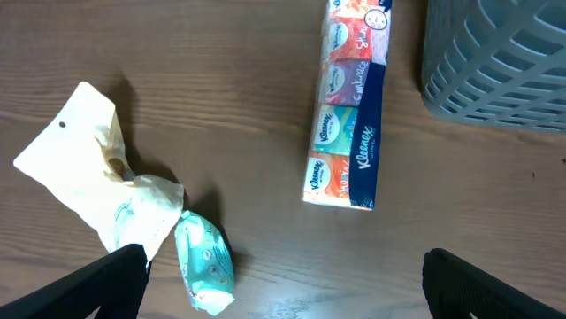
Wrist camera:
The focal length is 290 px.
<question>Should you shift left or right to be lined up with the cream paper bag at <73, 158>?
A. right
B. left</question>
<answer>B</answer>
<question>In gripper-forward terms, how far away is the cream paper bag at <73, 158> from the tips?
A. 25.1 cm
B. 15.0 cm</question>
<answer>A</answer>
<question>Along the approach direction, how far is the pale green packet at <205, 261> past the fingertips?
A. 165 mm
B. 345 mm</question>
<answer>A</answer>
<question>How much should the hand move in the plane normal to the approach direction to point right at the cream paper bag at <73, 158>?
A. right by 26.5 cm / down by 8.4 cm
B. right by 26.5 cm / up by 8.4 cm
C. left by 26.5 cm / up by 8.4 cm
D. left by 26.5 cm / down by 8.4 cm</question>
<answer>D</answer>
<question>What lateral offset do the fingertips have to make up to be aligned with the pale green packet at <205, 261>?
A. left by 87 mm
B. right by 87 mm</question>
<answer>A</answer>
